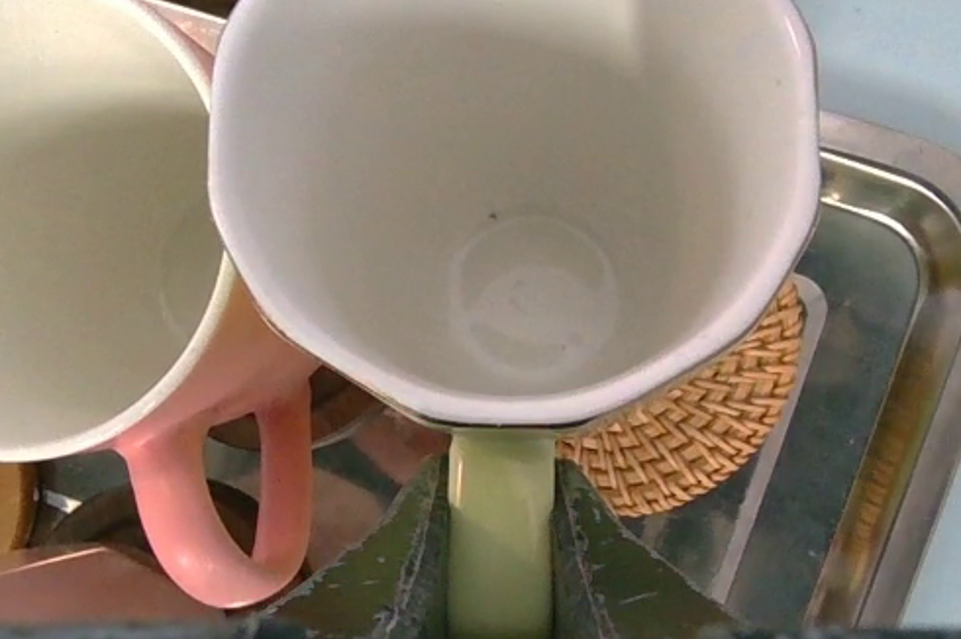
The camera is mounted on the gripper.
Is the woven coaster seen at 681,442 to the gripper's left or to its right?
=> Right
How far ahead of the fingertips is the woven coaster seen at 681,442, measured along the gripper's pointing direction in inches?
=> About 1.8 in
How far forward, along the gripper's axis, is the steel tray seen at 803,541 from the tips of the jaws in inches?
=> About 1.1 in
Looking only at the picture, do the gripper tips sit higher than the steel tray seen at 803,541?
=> Yes
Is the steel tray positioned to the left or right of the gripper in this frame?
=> Right
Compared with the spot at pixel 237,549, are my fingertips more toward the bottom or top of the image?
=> Top
